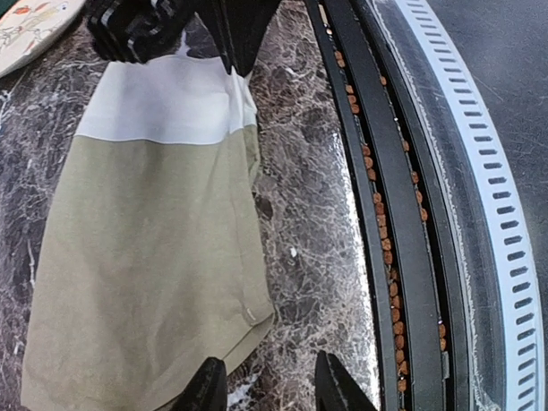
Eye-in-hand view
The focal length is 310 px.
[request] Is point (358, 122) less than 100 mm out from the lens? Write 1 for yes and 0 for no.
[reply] 0
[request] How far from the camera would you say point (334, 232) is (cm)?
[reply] 17.7 cm
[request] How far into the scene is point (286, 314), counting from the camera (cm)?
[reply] 16.4 cm
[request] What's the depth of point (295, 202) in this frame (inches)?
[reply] 7.2 in
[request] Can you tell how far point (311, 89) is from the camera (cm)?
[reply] 20.8 cm
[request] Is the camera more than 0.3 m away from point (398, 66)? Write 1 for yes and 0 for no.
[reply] 0
